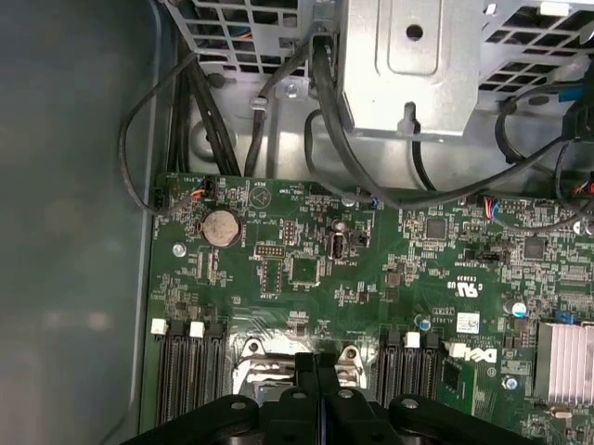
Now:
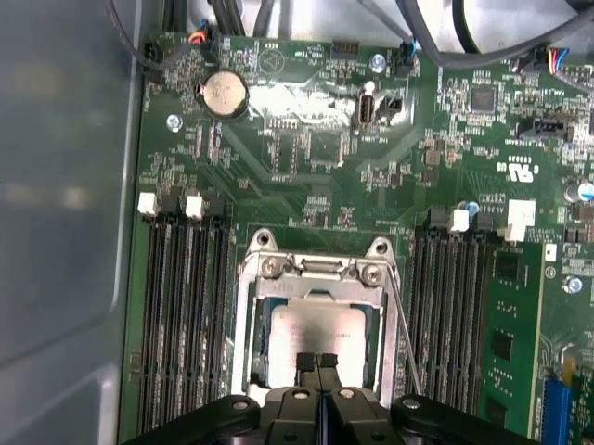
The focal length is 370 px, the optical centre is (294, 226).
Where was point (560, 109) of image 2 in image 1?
[500, 236]
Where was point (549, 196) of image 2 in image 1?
[491, 309]
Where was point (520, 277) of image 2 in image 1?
[459, 389]
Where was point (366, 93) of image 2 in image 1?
[337, 233]
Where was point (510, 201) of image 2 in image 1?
[459, 314]
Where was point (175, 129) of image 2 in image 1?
[180, 255]
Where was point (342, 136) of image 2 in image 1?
[318, 261]
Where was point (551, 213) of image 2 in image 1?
[493, 323]
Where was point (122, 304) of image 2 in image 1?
[137, 401]
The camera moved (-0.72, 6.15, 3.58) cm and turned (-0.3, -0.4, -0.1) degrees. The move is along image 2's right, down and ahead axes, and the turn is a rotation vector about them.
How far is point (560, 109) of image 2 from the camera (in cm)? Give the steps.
Match in image 1: (500, 236)
Lens distortion: small
Without the rotation = (500, 236) rotated by (0.3, 0.4, 0.1) degrees = (503, 234)
Parallax in y = 234 - 109 = 125 px
Pixels from centre = 234 - 226 = 8 px
Depth = (focal length * move down - pixels from centre * move ahead) / parallax = (370 * 6.15 - 8 * 3.58) / 125 = (2275.5 - 28.64) / 125 = 2246.86 / 125 = 18.0 cm
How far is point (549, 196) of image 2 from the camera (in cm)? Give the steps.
Match in image 1: (491, 309)
Lens distortion: small
Without the rotation = (491, 309) rotated by (0.3, 0.4, 0.1) degrees = (494, 308)
Parallax in y = 308 - 196 = 112 px
Pixels from centre = 308 - 226 = 82 px
Depth = (focal length * move down - pixels from centre * move ahead) / parallax = (370 * 6.15 - 82 * 3.58) / 112 = (2275.5 - 293.56) / 112 = 1981.94 / 112 = 17.7 cm
